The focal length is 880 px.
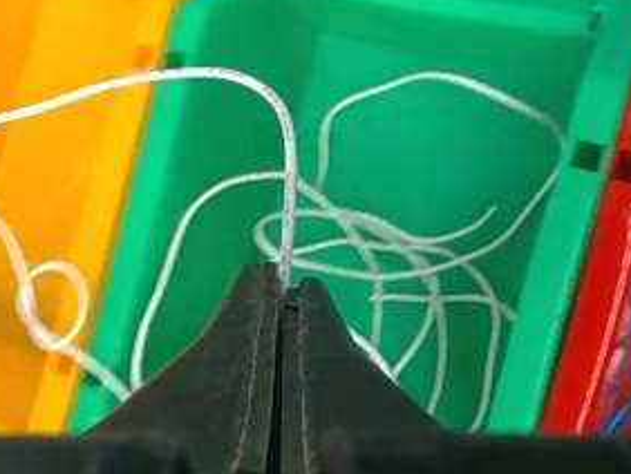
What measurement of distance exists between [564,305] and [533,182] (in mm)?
82

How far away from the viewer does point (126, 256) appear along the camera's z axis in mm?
241

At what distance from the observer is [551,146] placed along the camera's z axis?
0.898ft

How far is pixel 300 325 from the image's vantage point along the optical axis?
0.118 m

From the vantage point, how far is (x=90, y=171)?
0.333 m

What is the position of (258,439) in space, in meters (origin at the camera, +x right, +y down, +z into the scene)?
(-0.005, 0.019, 0.083)

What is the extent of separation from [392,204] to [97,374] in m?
0.111

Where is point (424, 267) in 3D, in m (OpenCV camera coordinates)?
(0.035, 0.010, 0.284)

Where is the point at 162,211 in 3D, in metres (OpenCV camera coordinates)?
(-0.043, -0.007, 0.242)

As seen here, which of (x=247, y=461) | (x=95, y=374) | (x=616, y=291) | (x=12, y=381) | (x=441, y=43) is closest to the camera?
(x=247, y=461)

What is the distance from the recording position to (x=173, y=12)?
239 millimetres

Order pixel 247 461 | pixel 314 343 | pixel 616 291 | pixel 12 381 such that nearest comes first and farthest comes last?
pixel 247 461, pixel 314 343, pixel 616 291, pixel 12 381

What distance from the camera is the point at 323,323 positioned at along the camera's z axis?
0.120 m

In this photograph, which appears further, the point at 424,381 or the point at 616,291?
the point at 424,381

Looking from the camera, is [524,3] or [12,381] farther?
[12,381]

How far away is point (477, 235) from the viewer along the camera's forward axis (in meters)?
0.281

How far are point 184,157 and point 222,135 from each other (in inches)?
0.73

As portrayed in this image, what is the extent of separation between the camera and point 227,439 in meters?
0.081

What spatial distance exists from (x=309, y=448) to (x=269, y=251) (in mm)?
221

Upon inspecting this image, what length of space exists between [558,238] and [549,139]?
0.080 m

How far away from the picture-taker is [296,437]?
0.271ft

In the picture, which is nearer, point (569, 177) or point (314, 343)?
point (314, 343)
